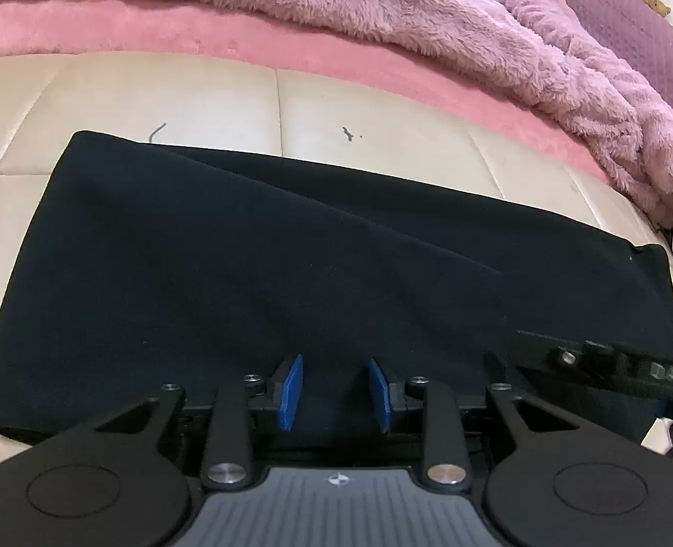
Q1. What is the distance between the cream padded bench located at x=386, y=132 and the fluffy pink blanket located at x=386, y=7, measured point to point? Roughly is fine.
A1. about 175 mm

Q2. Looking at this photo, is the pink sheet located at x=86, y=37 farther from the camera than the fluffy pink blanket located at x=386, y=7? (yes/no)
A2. no

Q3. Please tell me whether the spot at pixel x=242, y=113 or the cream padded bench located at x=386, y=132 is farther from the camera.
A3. the cream padded bench located at x=386, y=132

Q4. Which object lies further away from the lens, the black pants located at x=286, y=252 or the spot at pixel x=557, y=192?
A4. the spot at pixel x=557, y=192

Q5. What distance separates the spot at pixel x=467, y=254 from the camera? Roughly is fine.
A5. about 238 mm

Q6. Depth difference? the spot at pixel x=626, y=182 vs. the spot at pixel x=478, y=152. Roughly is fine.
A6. about 164 mm

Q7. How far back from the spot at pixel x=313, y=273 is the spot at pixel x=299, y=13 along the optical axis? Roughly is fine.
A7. about 129 mm

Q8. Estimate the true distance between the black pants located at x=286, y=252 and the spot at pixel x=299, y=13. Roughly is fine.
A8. about 283 mm

